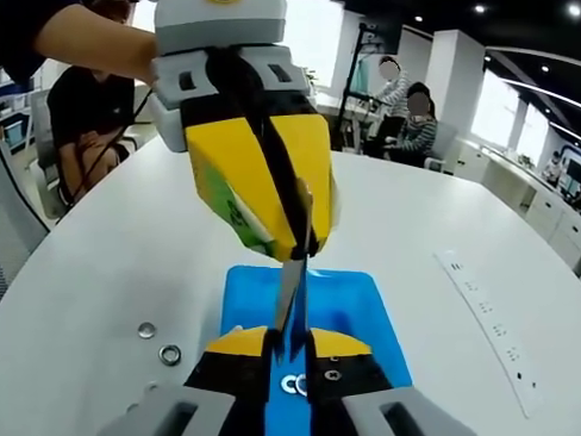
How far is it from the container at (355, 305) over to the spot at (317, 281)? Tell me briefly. It's about 44 millimeters.
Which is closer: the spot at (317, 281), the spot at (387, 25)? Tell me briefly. Looks like the spot at (317, 281).
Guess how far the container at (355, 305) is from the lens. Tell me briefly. Somewhere near 209 millimeters.
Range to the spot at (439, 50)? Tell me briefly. 2910 millimeters or so.
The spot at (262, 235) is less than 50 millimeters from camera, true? no
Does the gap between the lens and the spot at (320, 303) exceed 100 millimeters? yes
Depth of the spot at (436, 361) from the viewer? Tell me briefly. Roughly 185 millimeters from the viewpoint.
